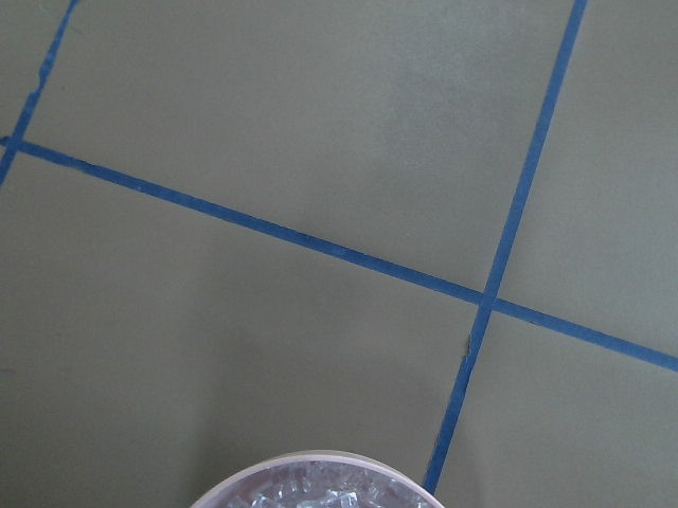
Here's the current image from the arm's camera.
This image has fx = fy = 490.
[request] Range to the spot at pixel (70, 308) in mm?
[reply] About 385 mm.
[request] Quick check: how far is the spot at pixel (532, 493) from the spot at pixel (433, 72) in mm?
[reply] About 333 mm.
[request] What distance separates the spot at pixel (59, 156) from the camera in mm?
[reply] About 399 mm.
